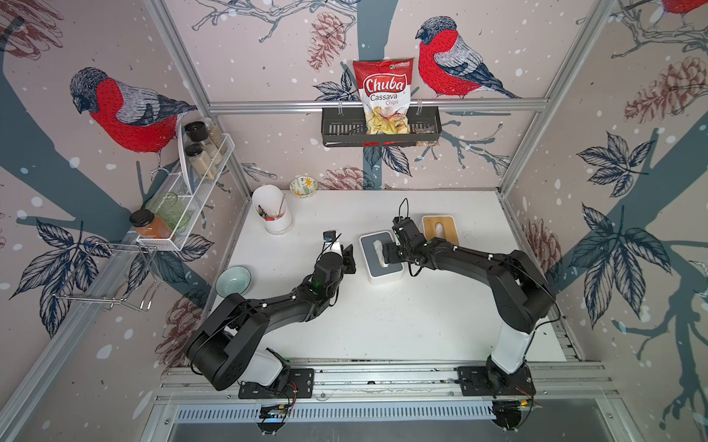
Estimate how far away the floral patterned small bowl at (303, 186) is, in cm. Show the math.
Real size ≈ 12.5 cm
Opposite edges: (289, 186), (317, 186)
Size in pixels = 317 − 289 = 28 px
Focal length ≈ 270 px
Distance = focal length × real size ÷ size in pixels = 270 × 12.5 ÷ 28 = 120.5 cm
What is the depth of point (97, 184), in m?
0.587
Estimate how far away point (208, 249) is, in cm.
97.2
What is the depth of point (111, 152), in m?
0.621
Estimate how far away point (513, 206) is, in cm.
121.5
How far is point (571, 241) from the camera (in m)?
0.877
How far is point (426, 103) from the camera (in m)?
0.929
